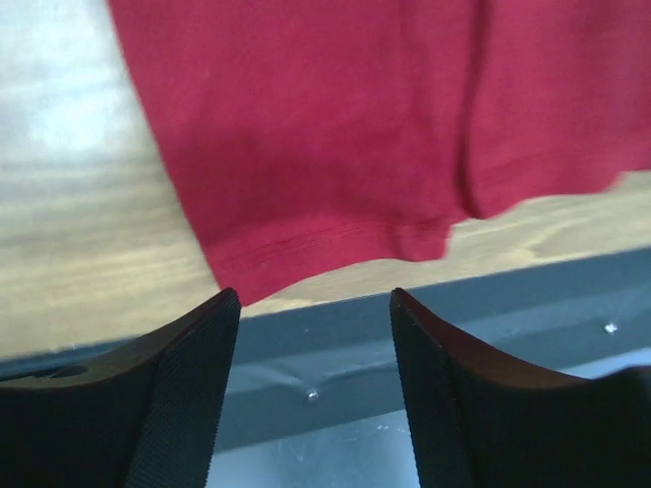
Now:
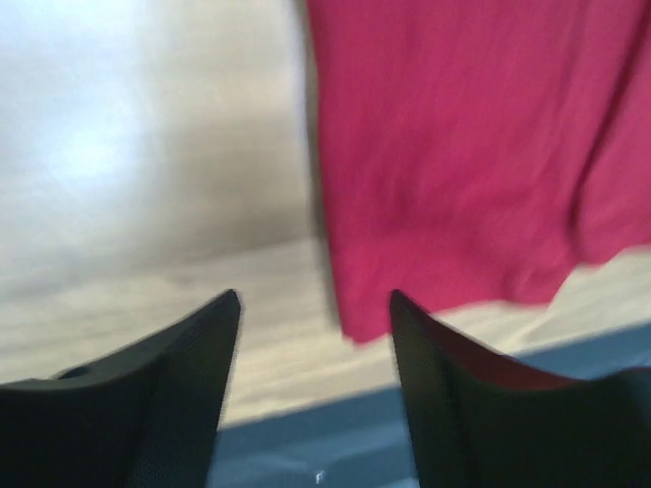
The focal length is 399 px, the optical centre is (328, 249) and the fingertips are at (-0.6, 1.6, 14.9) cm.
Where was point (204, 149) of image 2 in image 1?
out of view
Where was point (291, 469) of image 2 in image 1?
[283, 383]
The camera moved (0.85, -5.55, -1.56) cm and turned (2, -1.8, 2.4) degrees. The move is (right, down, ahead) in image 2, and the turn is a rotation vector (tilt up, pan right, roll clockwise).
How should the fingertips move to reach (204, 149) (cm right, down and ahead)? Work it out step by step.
Same point in image 1: out of view, so can't triangulate
Depth by eye ≈ 14.5 cm
Right of the camera = (x − centre x) × depth / focal length = (204 − 328) × 14.5 / 399 = -4.5 cm
Down from the camera = (y − centre y) × depth / focal length = (149 − 249) × 14.5 / 399 = -3.6 cm
Offset = (right, down, depth) − fingertips = (-4.5, -3.6, 14.5) − (-0.6, 1.6, 14.9) = (-3.9, -5.2, -0.4) cm
If I closed now, would that point be between the fingertips? no
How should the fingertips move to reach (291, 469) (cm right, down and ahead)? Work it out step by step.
Same point in image 1: (283, 383)
Lens distortion: small
With the camera's turn undone = (283, 383) rotated by (-2, 1.8, -2.4) degrees = (301, 400)
Disparity in y = 400 − 469 = -69 px
Pixels from centre = 400 − 249 = 151 px
Depth = (focal length × move down − pixels from centre × move ahead) / disparity = (399 × (-5.55) − 151 × (-1.56)) / (-69) = (-2214.45 − (-235.56)) / (-69) = -1978.89 / (-69) = 28.7 cm
Right of the camera = (x − centre x) × depth / focal length = (291 − 328) × 28.7 / 399 = -2.7 cm
Down from the camera = (y − centre y) × depth / focal length = (469 − 249) × 28.7 / 399 = 15.8 cm
Offset = (right, down, depth) − fingertips = (-2.7, 15.8, 28.7) − (-0.6, 1.6, 14.9) = (-2.1, 14.2, 13.8) cm
If I closed now, would that point be between the fingertips? no
